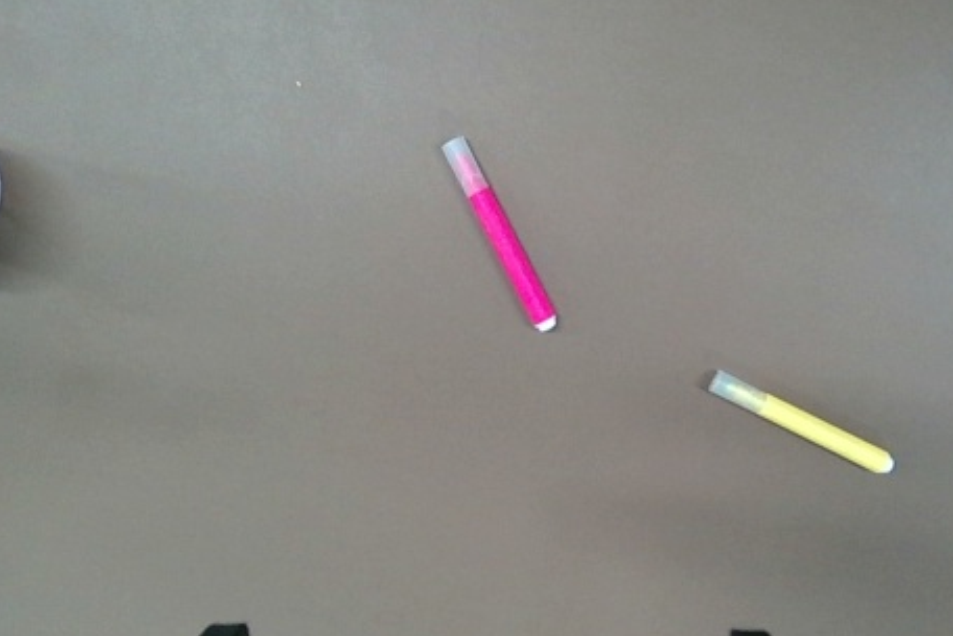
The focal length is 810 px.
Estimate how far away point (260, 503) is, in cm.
56.1
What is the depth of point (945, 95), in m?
0.495
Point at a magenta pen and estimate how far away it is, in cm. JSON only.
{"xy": [502, 241], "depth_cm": 51.2}
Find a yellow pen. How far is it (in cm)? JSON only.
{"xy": [811, 425], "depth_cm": 52.8}
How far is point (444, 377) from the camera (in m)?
0.540
